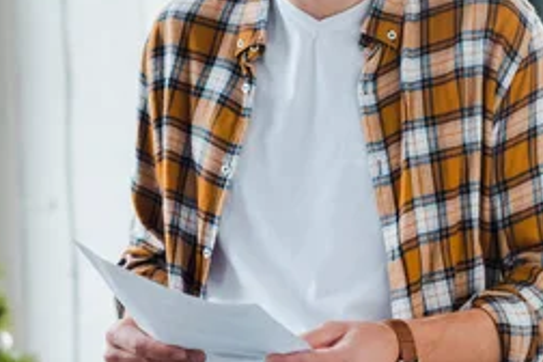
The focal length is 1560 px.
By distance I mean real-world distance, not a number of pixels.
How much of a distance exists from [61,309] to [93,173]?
0.37 meters

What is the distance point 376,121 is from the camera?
1315mm

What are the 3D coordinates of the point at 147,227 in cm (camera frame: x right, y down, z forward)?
(-12, 4, 148)

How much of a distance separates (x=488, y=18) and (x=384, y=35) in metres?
0.09

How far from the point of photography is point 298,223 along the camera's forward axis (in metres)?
1.33

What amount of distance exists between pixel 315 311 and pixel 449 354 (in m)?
0.14

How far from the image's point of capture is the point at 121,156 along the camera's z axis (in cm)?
410

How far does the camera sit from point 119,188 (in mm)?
4100

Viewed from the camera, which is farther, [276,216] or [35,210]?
[35,210]

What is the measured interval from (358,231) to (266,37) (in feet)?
0.70

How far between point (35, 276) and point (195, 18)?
281 centimetres

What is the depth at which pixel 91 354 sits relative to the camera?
409cm

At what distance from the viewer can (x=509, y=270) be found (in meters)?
1.33

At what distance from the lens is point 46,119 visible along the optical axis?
417 cm

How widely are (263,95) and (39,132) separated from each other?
2.85 meters

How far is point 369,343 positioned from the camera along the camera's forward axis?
1151mm

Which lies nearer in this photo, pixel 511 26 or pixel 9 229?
pixel 511 26

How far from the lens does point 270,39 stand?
142 cm

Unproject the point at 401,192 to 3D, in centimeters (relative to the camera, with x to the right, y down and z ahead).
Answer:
(11, 1, 129)

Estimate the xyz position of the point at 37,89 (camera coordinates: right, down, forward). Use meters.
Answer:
(-0.63, -0.25, 4.18)

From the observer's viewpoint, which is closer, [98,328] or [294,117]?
[294,117]
